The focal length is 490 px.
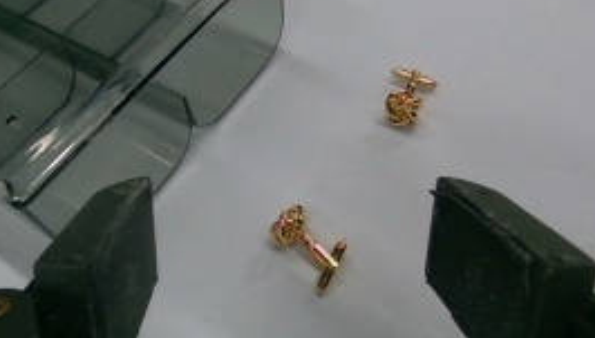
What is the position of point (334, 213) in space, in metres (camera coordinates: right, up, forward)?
(0.012, -0.015, 0.163)

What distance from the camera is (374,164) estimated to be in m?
0.174

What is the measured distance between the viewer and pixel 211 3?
15.4cm

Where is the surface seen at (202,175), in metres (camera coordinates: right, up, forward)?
(-0.035, -0.003, 0.174)

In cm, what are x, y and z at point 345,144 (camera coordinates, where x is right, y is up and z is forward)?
(1.7, 0.9, 17.9)

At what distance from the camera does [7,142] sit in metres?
0.184

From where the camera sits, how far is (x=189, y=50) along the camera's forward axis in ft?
0.492

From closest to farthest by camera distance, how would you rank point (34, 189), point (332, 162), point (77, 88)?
point (34, 189), point (332, 162), point (77, 88)

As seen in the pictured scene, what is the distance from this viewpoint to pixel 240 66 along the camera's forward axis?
0.184 metres

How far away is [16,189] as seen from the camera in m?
0.122

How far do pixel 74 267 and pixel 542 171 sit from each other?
0.155 metres

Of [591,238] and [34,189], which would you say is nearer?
[34,189]

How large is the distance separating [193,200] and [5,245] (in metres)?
0.068

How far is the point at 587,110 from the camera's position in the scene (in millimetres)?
183

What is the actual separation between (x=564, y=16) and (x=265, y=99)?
0.424 ft

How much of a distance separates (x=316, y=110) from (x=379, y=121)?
0.024m

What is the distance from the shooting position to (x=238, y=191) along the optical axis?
0.557 feet

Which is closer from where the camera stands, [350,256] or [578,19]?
[350,256]

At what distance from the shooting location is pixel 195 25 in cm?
15.0

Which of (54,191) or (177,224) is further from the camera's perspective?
(177,224)

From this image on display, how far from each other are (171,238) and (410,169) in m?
0.086

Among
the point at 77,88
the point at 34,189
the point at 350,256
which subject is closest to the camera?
the point at 34,189

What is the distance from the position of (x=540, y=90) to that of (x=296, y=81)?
0.092 m
